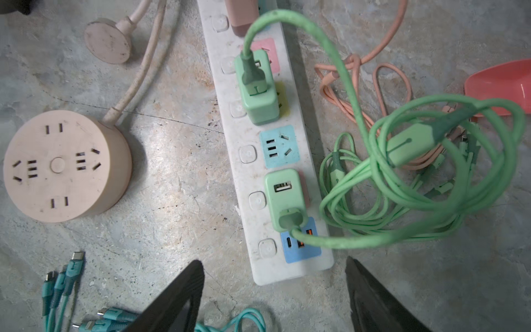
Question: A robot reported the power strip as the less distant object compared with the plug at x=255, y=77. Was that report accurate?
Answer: no

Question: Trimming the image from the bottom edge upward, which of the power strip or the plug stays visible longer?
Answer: the plug

